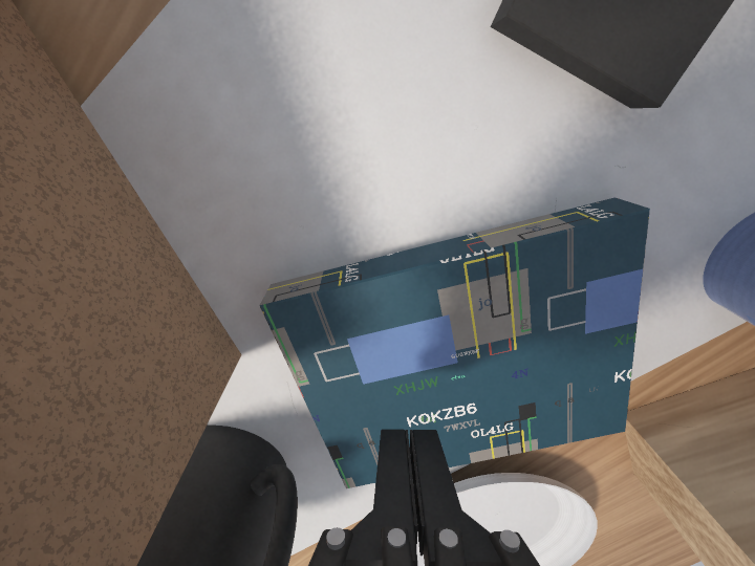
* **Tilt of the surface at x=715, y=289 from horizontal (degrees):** 86°
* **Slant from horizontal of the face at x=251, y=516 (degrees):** 90°
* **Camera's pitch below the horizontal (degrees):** 64°
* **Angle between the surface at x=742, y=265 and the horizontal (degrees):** 87°
